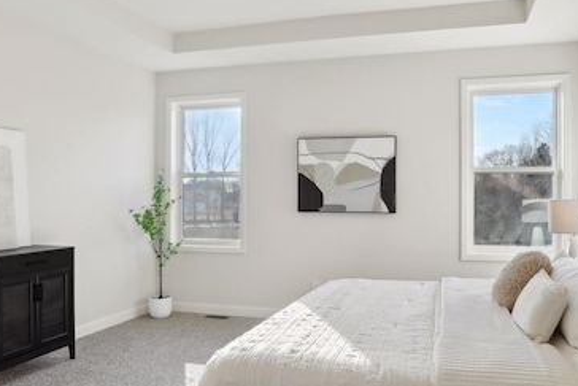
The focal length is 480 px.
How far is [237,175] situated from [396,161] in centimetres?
171

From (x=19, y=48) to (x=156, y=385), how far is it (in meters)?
2.75

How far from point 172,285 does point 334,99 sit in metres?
2.66

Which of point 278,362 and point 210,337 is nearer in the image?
point 278,362

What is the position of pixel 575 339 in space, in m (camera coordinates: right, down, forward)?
(1.08, 0.55, 1.71)

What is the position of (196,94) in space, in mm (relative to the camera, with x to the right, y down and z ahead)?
(-969, -1047, 5268)

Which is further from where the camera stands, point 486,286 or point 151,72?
point 151,72

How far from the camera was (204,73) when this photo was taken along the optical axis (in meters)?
5.25

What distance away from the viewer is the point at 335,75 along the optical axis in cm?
473

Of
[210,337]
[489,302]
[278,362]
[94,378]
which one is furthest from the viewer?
[210,337]

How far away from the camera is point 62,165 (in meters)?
4.30

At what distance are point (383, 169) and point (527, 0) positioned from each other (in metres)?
1.84

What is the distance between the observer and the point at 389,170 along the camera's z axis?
178 inches

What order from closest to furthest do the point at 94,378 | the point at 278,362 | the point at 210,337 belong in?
1. the point at 278,362
2. the point at 94,378
3. the point at 210,337

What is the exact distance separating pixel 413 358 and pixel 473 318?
0.59m

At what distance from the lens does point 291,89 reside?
490 cm

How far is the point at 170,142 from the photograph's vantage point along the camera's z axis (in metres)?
5.42

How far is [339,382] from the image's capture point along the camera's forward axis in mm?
1576

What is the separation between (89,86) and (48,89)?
1.49ft

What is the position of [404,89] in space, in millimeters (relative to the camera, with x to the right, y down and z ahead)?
(1107, -981, 4510)

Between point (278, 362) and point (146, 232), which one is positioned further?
point (146, 232)

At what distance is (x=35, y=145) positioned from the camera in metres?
4.07

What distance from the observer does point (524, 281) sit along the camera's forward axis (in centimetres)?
228
